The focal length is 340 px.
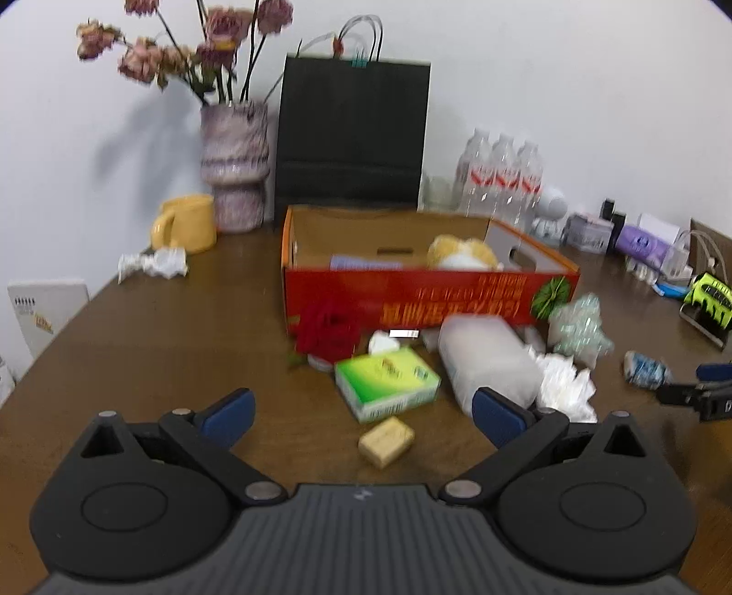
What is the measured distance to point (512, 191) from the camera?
65.8cm

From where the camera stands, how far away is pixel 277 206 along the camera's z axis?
0.570 meters

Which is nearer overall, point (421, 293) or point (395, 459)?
point (395, 459)

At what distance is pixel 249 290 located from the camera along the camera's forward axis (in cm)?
39.4

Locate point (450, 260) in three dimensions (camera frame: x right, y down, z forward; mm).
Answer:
(100, -54, 388)

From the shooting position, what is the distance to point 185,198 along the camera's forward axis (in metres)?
0.519

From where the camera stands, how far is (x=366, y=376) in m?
0.244

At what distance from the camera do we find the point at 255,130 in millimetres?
513

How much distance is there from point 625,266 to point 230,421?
86.6 cm

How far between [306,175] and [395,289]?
1.152 feet

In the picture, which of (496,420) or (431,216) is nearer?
(496,420)

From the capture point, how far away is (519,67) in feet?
1.845

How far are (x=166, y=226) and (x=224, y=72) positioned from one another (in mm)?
272

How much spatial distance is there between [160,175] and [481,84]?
720 millimetres

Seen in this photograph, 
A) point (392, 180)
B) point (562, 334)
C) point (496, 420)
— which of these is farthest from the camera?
point (392, 180)

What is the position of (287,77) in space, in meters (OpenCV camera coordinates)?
(-0.130, -0.386, 0.471)

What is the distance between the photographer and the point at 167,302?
35.6cm
